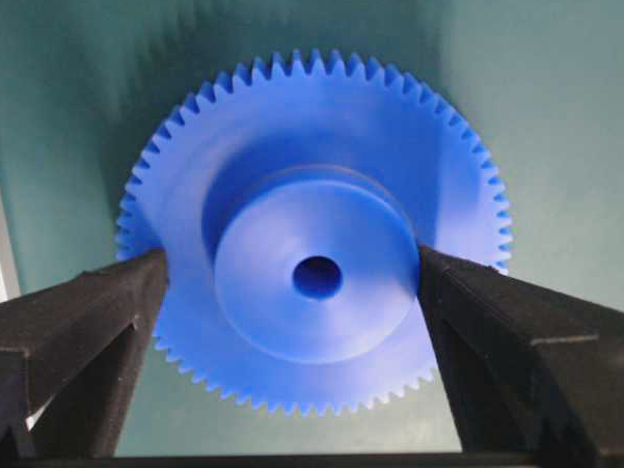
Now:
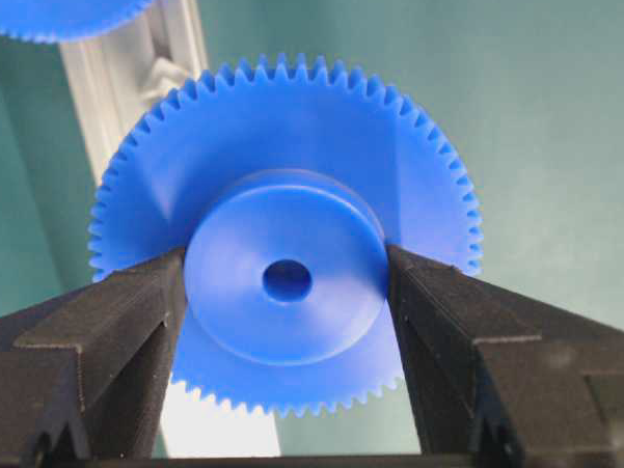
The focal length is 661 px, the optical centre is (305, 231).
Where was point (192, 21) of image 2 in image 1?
out of view
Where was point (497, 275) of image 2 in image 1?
hidden
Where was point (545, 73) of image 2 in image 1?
[608, 146]
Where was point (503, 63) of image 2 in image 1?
[535, 120]
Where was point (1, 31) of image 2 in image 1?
out of view
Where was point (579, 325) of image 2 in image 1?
on the gripper
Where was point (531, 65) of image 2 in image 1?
[585, 130]
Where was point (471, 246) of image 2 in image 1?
moved
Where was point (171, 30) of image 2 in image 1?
out of view
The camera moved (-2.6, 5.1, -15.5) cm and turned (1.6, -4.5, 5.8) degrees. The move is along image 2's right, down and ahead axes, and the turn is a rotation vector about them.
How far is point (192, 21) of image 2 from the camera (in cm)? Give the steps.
In image 1: out of view, so can't triangulate
Depth by eye ~ 29.8 cm
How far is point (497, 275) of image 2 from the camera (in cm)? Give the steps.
In image 1: hidden, so can't triangulate
Depth by eye ~ 37.1 cm
